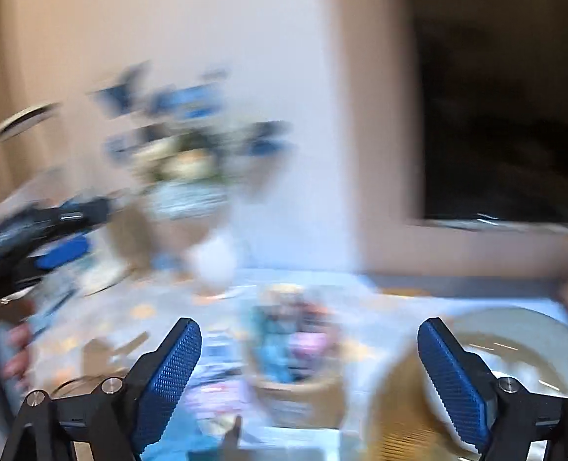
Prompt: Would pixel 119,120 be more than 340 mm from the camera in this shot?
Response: Yes.

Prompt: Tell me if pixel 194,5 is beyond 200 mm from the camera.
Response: Yes.

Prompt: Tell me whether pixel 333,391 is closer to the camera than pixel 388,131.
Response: Yes.

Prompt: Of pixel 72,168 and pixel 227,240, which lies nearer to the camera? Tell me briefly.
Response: That's pixel 227,240.

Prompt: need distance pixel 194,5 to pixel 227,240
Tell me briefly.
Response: That's roughly 391 mm.

